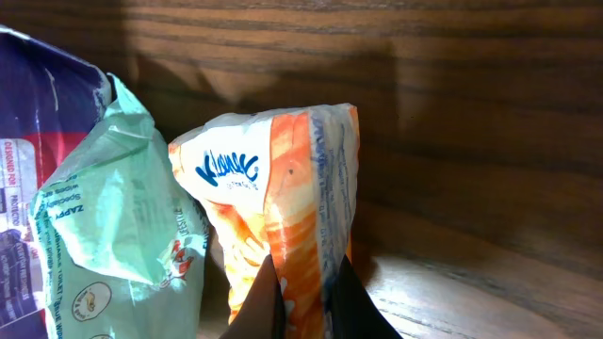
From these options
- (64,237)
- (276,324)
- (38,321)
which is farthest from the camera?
(38,321)

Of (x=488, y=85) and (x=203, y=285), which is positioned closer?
(x=488, y=85)

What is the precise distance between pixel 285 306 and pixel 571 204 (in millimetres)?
76

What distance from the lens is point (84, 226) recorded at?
82mm

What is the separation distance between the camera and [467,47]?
79mm

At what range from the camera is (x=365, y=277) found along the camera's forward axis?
103 millimetres

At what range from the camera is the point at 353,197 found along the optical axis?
84 mm

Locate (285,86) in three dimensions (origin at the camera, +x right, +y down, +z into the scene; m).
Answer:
(-0.004, -0.027, 0.101)

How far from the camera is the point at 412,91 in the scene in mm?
86

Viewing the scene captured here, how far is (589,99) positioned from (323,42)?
68 millimetres

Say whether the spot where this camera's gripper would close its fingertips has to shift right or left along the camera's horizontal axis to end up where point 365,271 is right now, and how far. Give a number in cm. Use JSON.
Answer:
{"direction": "right", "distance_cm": 2.3}

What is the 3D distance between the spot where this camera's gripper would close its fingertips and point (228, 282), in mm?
46

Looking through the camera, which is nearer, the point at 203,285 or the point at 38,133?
the point at 38,133

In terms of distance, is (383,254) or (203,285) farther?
(203,285)

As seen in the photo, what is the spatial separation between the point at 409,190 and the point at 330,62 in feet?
0.15

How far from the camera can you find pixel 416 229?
0.306 ft

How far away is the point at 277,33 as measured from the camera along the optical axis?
0.10 m

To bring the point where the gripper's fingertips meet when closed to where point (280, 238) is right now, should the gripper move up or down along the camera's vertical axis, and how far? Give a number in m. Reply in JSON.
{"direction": "up", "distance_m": 0.019}

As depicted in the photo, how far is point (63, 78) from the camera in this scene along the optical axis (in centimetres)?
10.7

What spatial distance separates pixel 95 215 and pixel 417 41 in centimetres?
10.0

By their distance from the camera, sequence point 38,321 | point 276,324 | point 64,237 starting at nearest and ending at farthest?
point 276,324 → point 64,237 → point 38,321

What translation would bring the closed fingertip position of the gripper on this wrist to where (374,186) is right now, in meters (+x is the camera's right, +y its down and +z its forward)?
(0.024, -0.029, 0.001)

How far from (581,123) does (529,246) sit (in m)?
0.03

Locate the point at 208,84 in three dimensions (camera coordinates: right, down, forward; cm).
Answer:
(-3.3, -3.1, 11.3)

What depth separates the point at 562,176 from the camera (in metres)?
0.08

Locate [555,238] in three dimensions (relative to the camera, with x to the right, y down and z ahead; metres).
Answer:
(0.068, 0.019, 0.080)
